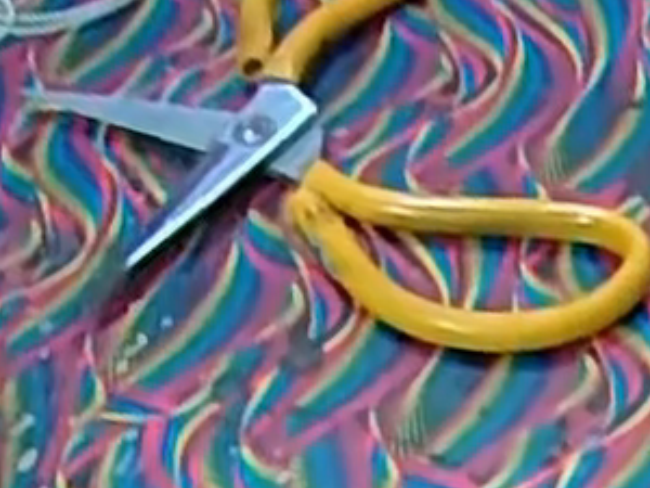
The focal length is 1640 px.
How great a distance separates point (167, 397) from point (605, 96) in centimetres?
15.7

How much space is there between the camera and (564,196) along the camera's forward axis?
17.59 inches

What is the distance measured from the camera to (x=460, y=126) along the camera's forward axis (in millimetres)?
474

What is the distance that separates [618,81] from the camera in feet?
1.58

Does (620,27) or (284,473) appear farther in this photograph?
(620,27)

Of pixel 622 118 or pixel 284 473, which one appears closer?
pixel 284 473

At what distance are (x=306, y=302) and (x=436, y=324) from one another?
0.04 m

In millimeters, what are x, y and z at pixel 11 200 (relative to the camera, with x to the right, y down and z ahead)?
(-89, -12, 479)

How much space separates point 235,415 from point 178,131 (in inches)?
4.11

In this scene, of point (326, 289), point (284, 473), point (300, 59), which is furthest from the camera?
point (300, 59)

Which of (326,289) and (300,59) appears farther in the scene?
(300,59)

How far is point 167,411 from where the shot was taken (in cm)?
41.3

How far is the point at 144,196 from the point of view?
1.541 ft

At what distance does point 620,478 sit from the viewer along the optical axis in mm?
378

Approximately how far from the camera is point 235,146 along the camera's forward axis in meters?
0.47

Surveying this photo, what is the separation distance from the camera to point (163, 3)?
0.54 m

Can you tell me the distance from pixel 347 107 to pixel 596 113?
0.07 meters

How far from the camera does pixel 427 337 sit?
1.361ft

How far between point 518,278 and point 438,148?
0.06m

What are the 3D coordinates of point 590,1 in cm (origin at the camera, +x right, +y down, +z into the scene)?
(8.2, -7.5, 50.9)

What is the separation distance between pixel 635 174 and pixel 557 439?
9.6 centimetres

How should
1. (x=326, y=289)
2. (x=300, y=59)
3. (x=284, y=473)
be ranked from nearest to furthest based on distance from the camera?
1. (x=284, y=473)
2. (x=326, y=289)
3. (x=300, y=59)

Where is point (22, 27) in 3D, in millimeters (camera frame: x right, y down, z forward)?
(-95, -68, 536)
